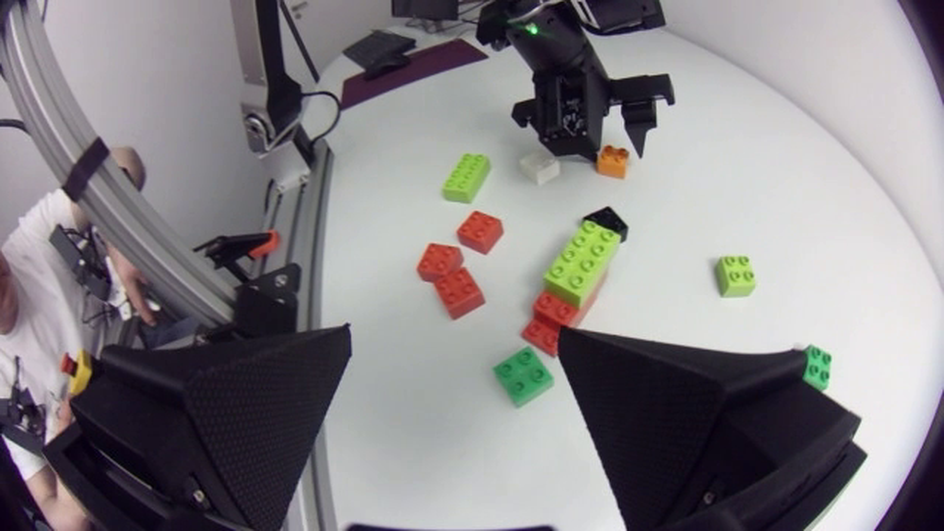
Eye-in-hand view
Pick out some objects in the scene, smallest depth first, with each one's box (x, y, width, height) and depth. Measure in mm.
- green toy brick: [715, 257, 40, 41], 208 mm
- green toy brick: [493, 347, 60, 60], 213 mm
- lime green toy brick: [544, 221, 77, 87], 217 mm
- red toy brick: [532, 291, 46, 39], 228 mm
- red toy brick: [522, 319, 37, 38], 238 mm
- red toy brick: [434, 267, 51, 52], 268 mm
- red toy brick: [417, 243, 46, 39], 296 mm
- red toy brick: [457, 211, 46, 43], 306 mm
- orange toy brick: [597, 145, 33, 33], 325 mm
- white toy brick: [519, 150, 41, 36], 344 mm
- lime green toy brick: [442, 153, 48, 51], 359 mm
- black keyboard: [344, 31, 72, 38], 938 mm

